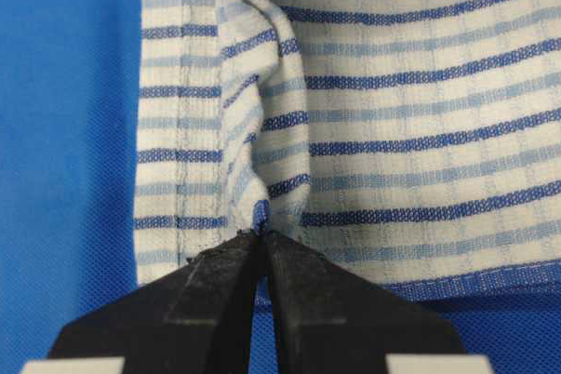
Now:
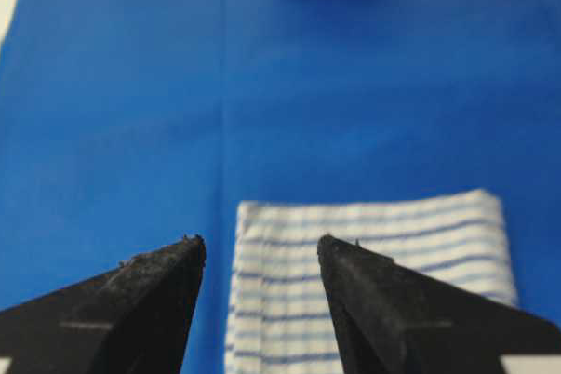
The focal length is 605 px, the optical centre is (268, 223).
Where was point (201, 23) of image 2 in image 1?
out of view
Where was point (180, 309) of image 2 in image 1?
on the gripper
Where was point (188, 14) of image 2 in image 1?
out of view
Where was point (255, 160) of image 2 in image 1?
out of view
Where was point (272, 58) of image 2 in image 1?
out of view
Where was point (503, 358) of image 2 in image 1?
on the gripper
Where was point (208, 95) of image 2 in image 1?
out of view
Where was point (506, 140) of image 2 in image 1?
out of view
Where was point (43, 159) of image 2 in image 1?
out of view
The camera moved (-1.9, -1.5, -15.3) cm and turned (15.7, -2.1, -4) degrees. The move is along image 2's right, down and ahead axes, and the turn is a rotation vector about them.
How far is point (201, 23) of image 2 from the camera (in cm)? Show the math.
Match in image 1: out of view, so can't triangulate
Estimated depth ≈ 58.5 cm
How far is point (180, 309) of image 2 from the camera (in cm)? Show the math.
Match in image 1: it moves with the camera, so can't triangulate
Estimated depth ≈ 13.2 cm
